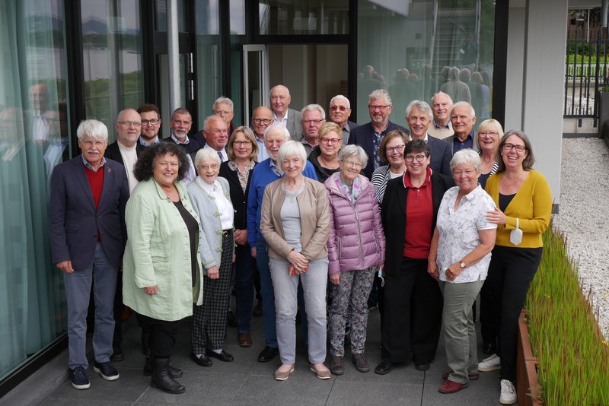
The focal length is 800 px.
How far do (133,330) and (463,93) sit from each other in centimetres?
508

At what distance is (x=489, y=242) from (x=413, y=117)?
1526 mm

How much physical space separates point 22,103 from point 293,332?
228 centimetres

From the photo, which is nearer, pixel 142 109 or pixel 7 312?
pixel 7 312

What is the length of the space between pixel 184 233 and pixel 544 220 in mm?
2176

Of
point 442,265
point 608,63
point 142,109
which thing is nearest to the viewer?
point 442,265

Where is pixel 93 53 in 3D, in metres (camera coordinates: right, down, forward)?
(-1.59, -1.13, 6.04)

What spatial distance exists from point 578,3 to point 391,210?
13273 millimetres

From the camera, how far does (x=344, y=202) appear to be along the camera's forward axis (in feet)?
17.0

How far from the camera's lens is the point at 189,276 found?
197 inches

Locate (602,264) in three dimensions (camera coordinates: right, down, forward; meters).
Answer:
(3.00, 0.62, 8.06)

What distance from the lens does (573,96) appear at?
17.1 metres

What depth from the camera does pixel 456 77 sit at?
9.49 metres

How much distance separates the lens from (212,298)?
18.3 feet

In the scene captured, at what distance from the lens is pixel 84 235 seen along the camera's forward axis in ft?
16.4

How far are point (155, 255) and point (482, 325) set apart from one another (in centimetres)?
233

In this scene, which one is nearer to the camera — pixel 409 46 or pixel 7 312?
pixel 7 312

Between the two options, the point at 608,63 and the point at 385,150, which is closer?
the point at 385,150

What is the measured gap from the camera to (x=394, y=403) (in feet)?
16.1

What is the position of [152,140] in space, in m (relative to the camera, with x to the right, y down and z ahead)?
(-1.12, -0.46, 5.92)

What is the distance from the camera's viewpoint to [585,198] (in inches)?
446

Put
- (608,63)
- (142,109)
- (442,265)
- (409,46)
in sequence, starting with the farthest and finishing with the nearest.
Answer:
1. (608,63)
2. (409,46)
3. (142,109)
4. (442,265)

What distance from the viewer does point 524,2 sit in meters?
11.2
